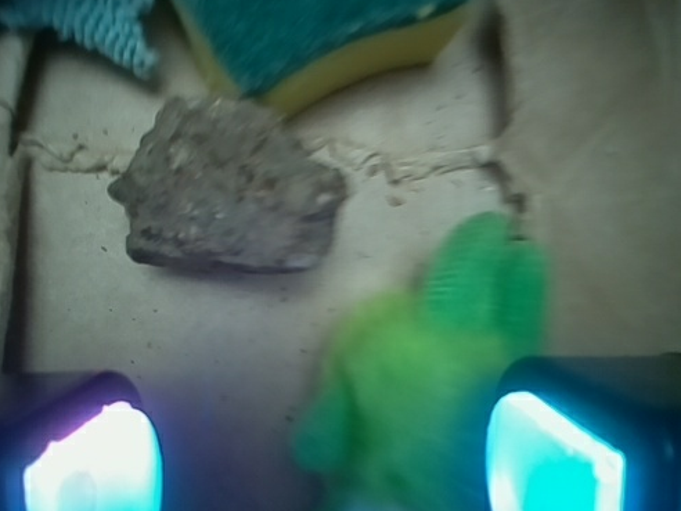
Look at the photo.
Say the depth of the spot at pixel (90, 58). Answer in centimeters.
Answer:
9.4cm
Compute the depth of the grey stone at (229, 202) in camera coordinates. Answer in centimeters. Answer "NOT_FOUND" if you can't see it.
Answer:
7.5cm
